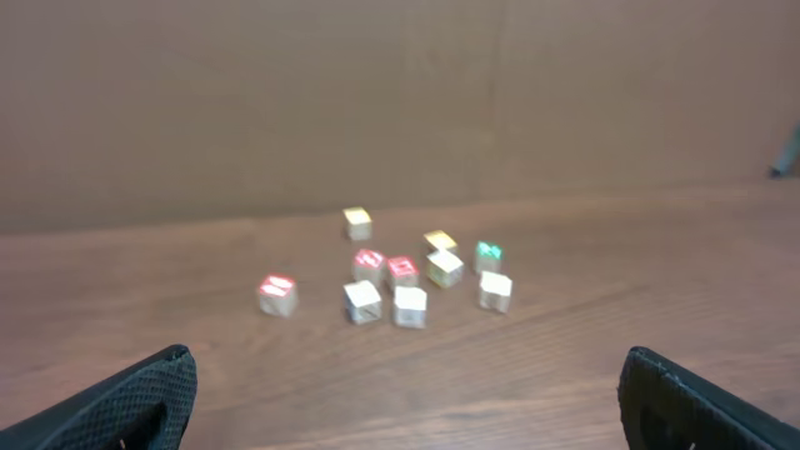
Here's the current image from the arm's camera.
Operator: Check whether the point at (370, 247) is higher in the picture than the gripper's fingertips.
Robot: Yes.
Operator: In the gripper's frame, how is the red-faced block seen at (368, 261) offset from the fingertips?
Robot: 4.2 cm to the left, 18.5 cm down and 35.5 cm forward.
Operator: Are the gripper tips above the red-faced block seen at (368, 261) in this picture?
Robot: No.
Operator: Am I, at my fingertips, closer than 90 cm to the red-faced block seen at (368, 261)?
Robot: Yes.
